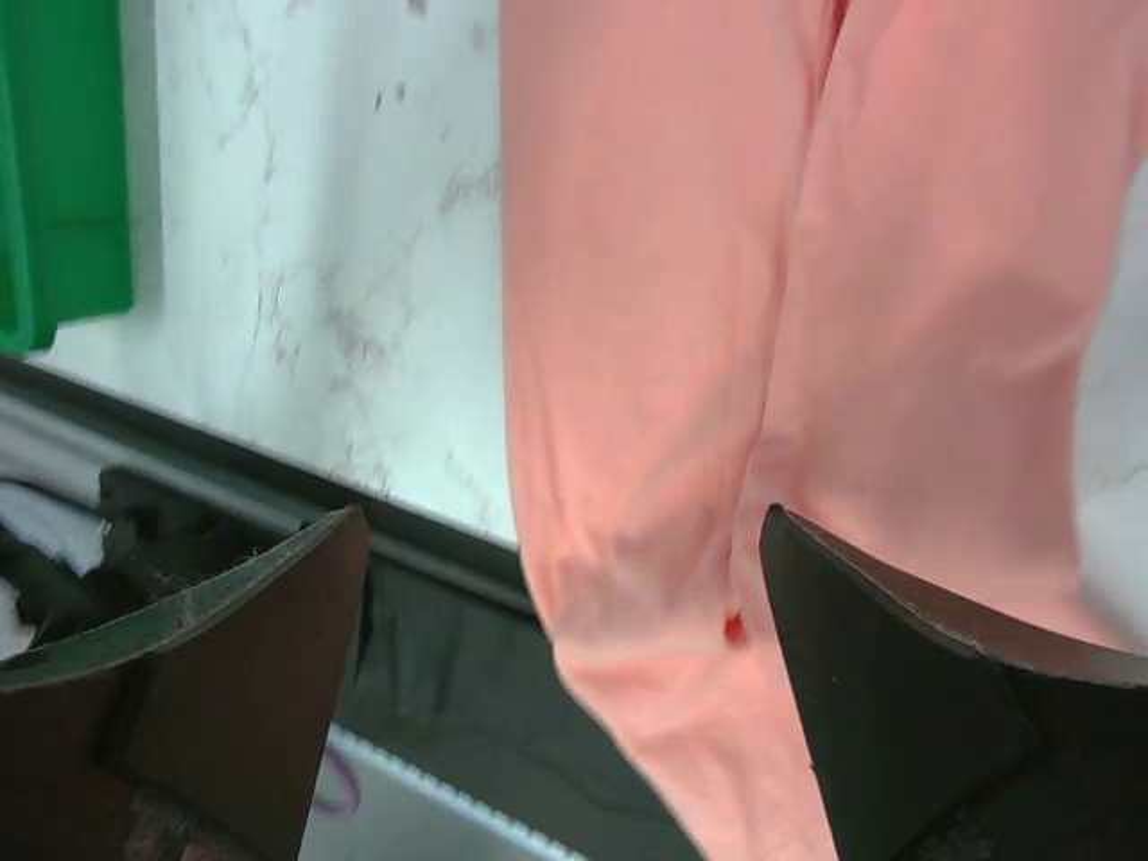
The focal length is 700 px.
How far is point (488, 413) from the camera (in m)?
0.31
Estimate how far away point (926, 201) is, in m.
0.22
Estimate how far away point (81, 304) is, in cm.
35.1
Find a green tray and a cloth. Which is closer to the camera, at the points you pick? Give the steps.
Green tray: pixel (65, 255), depth ≈ 33.6 cm
Cloth: pixel (811, 232), depth ≈ 24.0 cm
Depths: 24.0 < 33.6
Closer to the camera: cloth
